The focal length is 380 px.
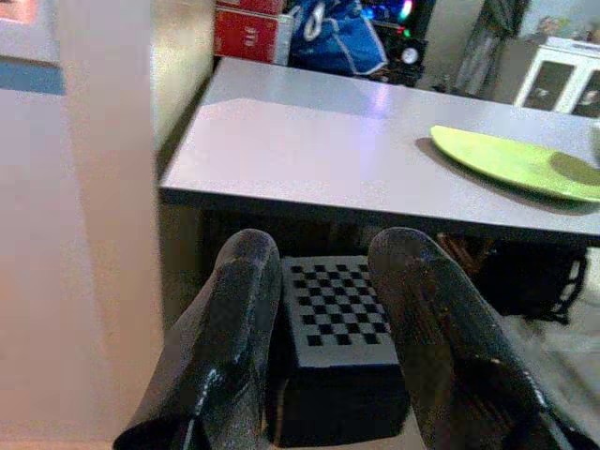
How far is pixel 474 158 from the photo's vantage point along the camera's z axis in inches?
20.30

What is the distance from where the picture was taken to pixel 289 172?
374 millimetres

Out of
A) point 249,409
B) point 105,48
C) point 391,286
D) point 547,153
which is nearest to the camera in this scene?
point 249,409

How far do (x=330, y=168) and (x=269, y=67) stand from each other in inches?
21.61

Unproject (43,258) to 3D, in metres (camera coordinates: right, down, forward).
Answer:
(-0.370, 0.058, 0.556)

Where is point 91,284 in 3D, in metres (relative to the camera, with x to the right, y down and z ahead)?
(-0.316, 0.101, 0.585)

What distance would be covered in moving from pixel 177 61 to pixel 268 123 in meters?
0.161

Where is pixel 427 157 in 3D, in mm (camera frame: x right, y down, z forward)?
(170, -80, 492)

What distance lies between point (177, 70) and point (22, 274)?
0.383 m

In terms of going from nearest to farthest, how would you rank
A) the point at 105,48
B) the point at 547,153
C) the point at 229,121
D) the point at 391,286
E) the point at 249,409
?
the point at 249,409, the point at 391,286, the point at 105,48, the point at 229,121, the point at 547,153

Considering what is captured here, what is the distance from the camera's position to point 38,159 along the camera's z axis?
0.475 meters

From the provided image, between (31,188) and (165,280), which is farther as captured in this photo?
(165,280)

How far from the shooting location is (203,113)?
0.489m

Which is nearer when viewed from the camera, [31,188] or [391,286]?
[391,286]

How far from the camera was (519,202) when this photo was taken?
16.23 inches

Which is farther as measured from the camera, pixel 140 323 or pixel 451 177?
pixel 140 323

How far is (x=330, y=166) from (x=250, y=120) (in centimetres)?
15.5

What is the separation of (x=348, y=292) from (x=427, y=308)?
0.929m

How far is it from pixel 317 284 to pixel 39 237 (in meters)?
0.631

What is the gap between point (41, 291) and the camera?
589 mm

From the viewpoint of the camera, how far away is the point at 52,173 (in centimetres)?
48.5

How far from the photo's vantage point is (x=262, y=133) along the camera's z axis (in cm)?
46.5

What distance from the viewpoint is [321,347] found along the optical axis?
2.668 feet
